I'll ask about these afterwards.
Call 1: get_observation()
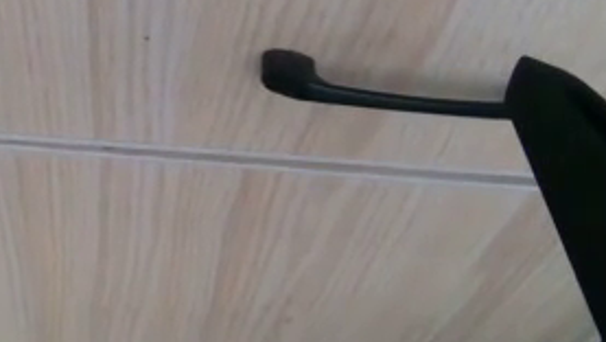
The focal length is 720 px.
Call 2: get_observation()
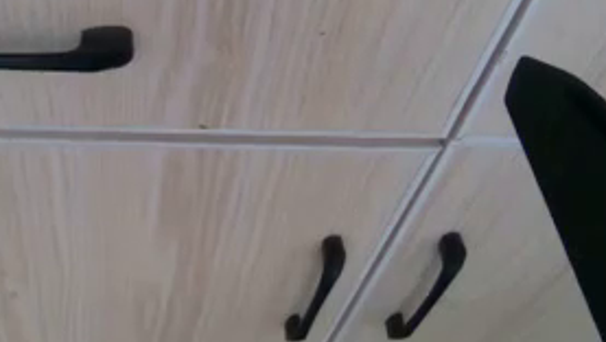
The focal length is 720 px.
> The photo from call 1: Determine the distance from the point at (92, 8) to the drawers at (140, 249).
approx 17 cm
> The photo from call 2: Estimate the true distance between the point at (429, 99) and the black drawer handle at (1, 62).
Somewhere around 20 cm.
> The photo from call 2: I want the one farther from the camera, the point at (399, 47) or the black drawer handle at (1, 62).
Farther: the point at (399, 47)
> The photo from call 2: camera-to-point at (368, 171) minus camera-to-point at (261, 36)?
It's 8 cm deeper.
